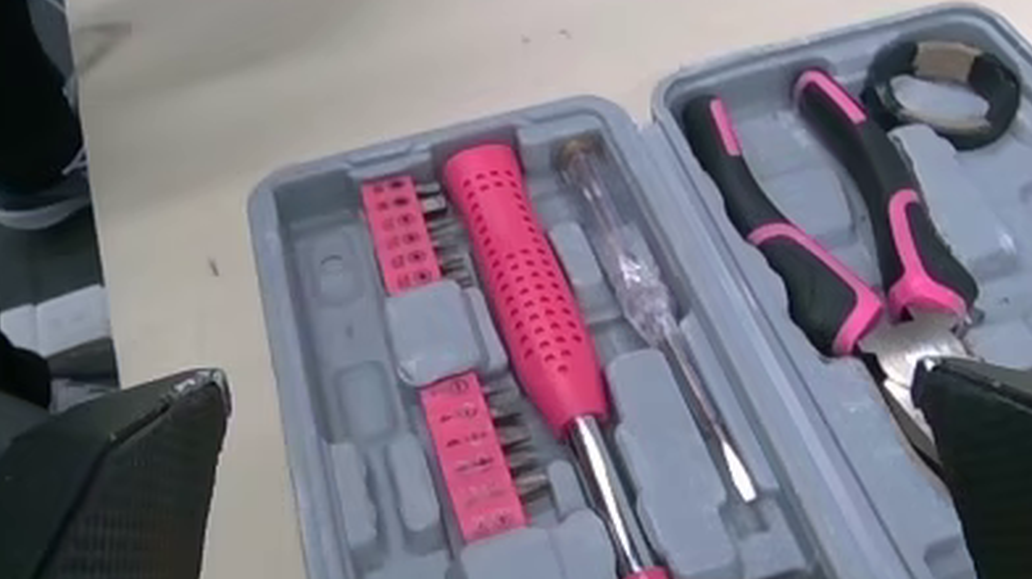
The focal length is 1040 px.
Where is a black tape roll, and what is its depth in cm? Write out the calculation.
Position in the image: (970, 67)
Edge pixels: (869, 69), (1015, 112)
Span in the image = √((1015 - 869)² + (112 - 69)²) = 152 px
Actual span ≈ 4.5 cm
Distance from the camera = focal length · actual span / span in the image = 1040 · 4.5 / 152 = 30.8 cm
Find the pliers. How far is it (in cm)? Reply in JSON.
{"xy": [899, 330], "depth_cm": 26.7}
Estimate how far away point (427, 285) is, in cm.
29.1
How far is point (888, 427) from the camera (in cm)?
25.3
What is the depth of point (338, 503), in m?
0.26
